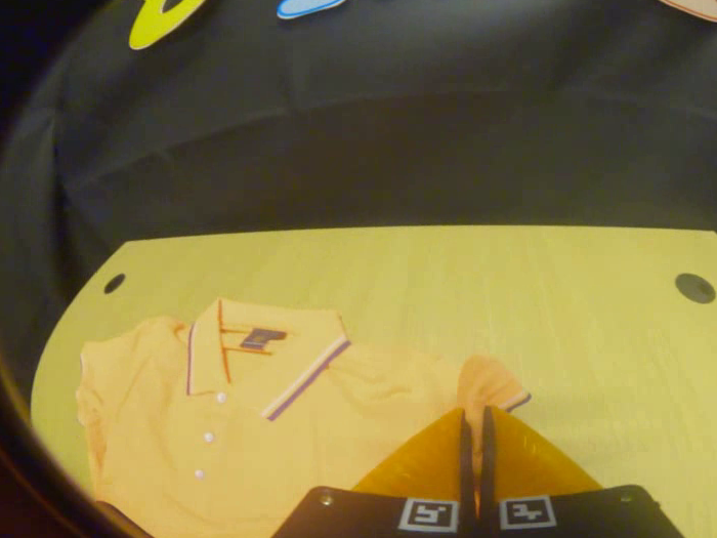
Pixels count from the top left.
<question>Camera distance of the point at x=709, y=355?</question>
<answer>14.6 centimetres</answer>
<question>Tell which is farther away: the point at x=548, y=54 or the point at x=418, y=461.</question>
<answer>the point at x=548, y=54</answer>
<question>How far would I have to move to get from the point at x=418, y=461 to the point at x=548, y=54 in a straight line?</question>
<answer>42.5 centimetres</answer>
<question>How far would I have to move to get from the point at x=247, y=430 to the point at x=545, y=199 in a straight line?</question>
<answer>43.0 centimetres</answer>
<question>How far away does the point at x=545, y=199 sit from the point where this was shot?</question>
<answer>35.7 centimetres</answer>
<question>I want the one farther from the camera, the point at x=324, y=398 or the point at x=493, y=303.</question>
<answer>the point at x=493, y=303</answer>
